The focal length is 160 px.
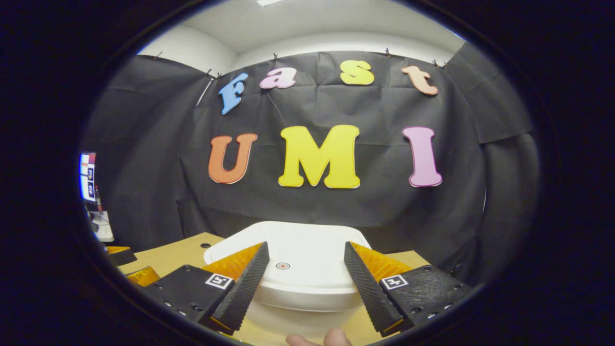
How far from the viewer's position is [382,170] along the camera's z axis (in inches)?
22.52

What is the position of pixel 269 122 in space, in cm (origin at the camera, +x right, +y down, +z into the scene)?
(-20.3, -32.7, 71.6)

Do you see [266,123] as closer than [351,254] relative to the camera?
No

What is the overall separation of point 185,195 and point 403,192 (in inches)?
48.17

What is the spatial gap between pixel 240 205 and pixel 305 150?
0.44 m

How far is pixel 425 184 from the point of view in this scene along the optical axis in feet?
1.63

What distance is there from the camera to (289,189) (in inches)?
26.24

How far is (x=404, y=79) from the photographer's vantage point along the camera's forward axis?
540mm

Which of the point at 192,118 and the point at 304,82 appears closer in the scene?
the point at 304,82

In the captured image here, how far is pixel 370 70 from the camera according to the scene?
23.97 inches

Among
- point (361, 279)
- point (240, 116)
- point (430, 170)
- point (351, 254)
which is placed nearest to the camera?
point (361, 279)

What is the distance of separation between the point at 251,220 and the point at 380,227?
58.8cm

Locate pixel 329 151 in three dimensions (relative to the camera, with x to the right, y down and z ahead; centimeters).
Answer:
(8.8, -13.0, 63.8)

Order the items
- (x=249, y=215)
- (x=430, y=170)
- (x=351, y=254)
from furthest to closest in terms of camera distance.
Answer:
(x=249, y=215)
(x=430, y=170)
(x=351, y=254)

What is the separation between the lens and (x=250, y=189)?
691 mm

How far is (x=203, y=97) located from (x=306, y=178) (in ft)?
3.64

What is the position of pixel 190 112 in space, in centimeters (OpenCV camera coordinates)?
(-87.8, -54.9, 75.6)

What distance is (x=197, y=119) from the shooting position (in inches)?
30.91

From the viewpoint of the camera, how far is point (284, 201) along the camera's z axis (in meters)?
0.67

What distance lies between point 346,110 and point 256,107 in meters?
0.49

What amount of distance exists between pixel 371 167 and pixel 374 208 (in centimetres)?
18.7

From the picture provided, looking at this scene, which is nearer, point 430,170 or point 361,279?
point 361,279

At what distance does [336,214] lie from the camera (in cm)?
60.8
